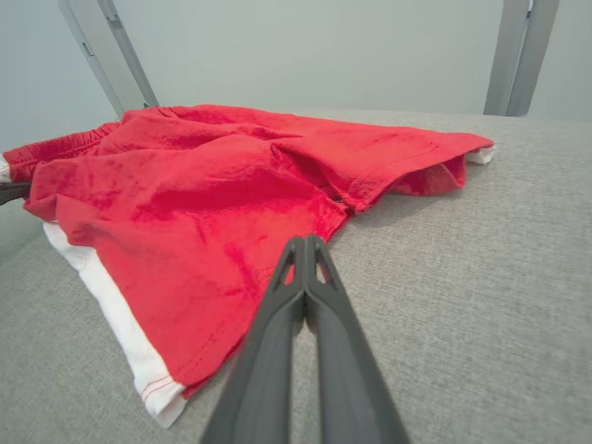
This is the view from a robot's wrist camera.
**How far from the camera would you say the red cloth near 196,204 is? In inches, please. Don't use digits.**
nine inches

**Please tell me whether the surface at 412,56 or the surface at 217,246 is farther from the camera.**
the surface at 412,56

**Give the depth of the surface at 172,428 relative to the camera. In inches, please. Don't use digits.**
five inches

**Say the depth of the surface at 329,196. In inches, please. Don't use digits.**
eight inches

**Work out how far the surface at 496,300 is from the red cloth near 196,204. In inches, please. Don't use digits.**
eight inches

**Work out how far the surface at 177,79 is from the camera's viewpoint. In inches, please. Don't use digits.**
thirty-two inches

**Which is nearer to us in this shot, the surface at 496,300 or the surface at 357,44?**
the surface at 496,300

